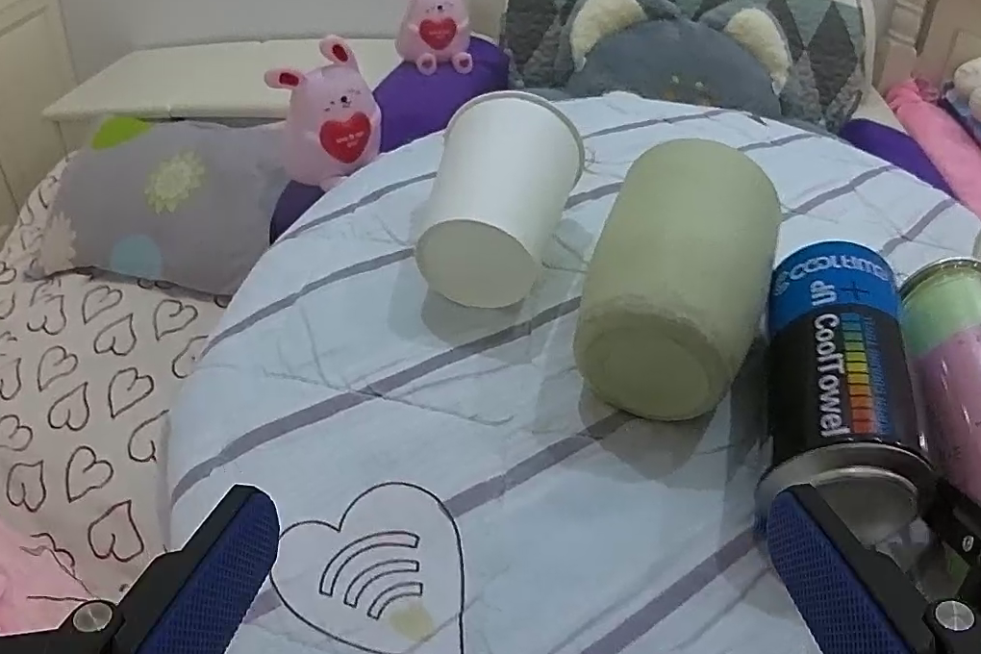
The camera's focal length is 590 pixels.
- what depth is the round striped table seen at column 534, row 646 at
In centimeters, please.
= 15.6
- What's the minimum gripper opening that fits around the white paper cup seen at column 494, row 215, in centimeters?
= 5.6
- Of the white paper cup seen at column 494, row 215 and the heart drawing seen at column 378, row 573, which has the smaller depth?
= heart drawing
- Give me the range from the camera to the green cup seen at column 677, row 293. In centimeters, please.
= 18.9
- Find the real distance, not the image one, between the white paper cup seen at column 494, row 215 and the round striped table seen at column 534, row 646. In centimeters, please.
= 15.6
